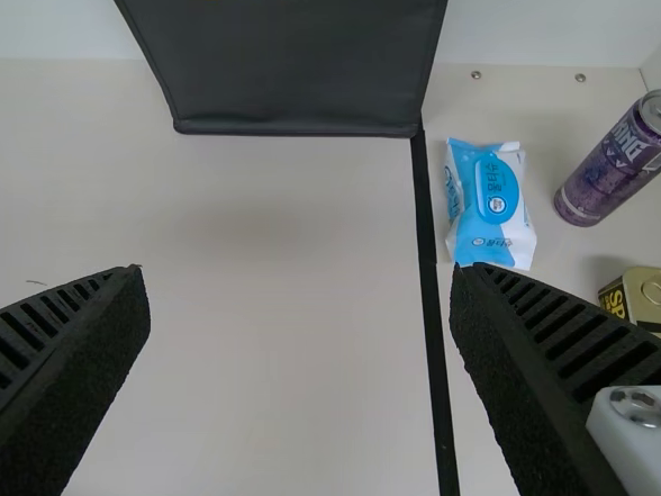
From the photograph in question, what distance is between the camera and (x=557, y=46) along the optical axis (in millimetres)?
577

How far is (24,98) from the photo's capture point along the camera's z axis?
55.8 cm

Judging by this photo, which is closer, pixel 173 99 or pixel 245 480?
pixel 245 480

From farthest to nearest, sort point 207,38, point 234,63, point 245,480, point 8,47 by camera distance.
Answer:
point 8,47
point 234,63
point 207,38
point 245,480

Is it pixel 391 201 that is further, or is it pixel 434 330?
pixel 391 201

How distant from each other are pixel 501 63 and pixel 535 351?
0.621 m

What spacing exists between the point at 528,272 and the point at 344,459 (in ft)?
0.886

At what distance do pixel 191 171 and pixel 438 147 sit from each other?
297 mm

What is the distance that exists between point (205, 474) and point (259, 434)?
55mm

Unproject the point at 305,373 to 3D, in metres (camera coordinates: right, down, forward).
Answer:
(-0.024, 0.120, 0.421)

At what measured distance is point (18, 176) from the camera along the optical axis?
0.510m

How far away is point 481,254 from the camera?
17.75 inches

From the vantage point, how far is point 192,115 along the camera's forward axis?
0.521m

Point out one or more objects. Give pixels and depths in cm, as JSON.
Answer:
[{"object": "tin", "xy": [659, 305], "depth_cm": 40.8}, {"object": "purple can", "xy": [623, 160], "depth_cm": 39.4}]

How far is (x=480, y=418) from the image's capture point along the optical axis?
1.336 feet

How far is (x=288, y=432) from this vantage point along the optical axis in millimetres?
398

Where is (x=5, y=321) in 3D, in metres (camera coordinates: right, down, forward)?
(-0.063, 0.014, 0.084)

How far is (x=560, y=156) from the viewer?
53.6 cm
